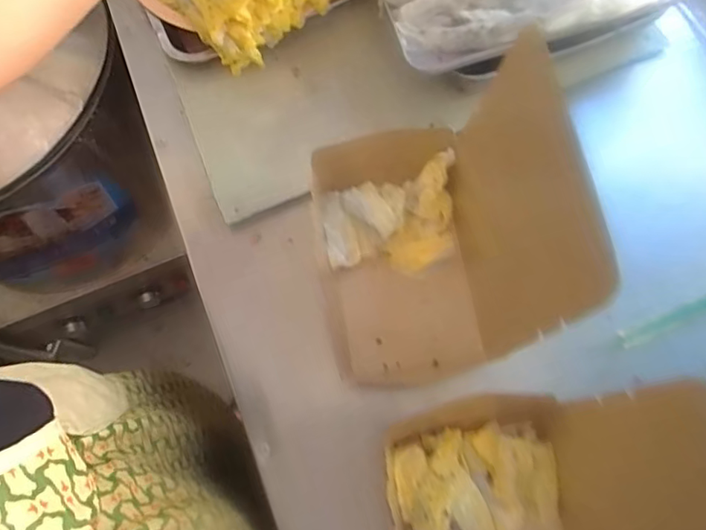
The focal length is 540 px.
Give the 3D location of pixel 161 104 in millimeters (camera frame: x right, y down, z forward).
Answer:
(-214, -179, 596)

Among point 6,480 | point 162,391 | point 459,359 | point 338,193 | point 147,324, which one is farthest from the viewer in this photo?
point 147,324

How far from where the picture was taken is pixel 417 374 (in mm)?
484

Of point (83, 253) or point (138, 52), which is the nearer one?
point (138, 52)

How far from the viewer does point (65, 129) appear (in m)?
0.661

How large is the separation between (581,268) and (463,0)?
27.9cm

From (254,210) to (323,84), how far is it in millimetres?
161

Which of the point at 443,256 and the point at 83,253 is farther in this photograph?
the point at 83,253

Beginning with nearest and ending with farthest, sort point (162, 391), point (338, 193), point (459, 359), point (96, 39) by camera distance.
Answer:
point (459, 359) < point (338, 193) < point (162, 391) < point (96, 39)

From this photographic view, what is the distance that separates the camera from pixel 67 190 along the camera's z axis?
71.5cm

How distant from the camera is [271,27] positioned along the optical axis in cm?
56.8

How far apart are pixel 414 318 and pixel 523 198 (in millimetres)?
155

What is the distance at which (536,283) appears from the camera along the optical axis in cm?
51.2

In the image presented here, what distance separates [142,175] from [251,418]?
0.481 meters

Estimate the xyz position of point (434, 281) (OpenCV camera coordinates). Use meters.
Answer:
(0.077, 0.015, 0.513)

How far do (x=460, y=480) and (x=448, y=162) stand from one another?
0.915 ft

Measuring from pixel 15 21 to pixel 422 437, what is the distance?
424 millimetres

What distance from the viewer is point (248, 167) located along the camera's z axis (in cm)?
56.0

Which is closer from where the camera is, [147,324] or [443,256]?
[443,256]

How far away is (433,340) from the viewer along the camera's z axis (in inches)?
19.44

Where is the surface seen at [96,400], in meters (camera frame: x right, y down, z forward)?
(-0.201, 0.105, 0.424)

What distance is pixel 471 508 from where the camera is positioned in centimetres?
44.4

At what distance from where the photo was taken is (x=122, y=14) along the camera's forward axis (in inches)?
24.89
